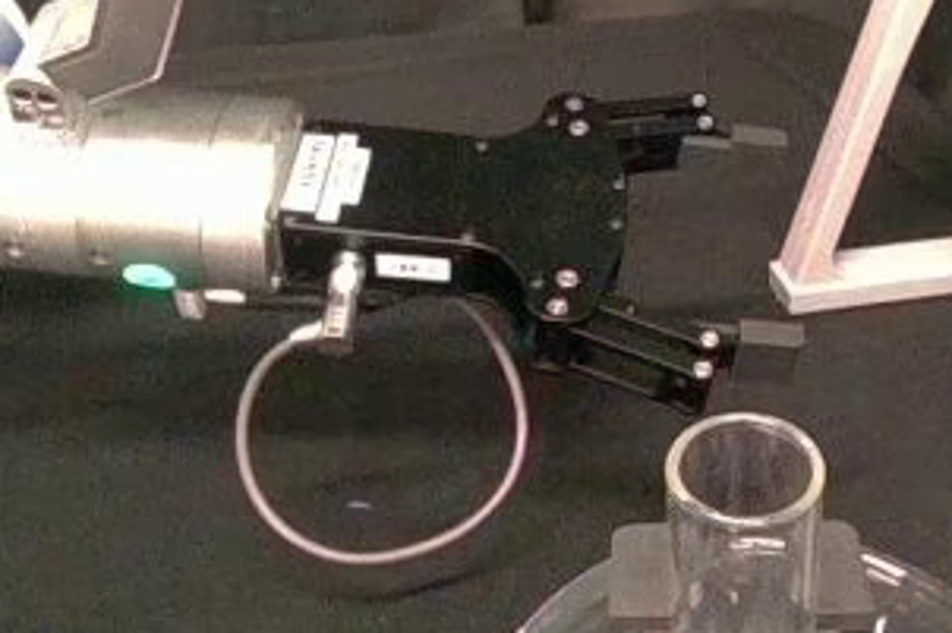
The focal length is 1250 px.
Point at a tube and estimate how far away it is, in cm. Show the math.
Location: (745, 477)
Opposite edges: (673, 614), (814, 614)
Size in pixels = 814 − 673 = 141 px
True size ≈ 1.6 cm
Distance from the camera = focal length × true size ÷ size in pixels = 1250 × 1.6 ÷ 141 = 14.2 cm
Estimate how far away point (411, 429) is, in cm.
43.8
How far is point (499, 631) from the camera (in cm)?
36.3
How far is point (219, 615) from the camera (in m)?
0.36
